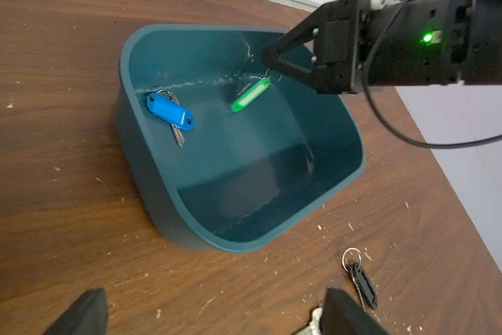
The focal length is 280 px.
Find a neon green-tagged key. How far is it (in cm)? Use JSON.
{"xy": [250, 95], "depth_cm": 31.6}
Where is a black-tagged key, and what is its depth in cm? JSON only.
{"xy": [363, 282], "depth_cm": 30.8}
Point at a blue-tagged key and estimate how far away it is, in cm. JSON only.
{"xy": [169, 117], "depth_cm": 26.0}
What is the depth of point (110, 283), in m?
0.19
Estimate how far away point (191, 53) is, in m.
0.27
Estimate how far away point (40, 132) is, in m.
0.20
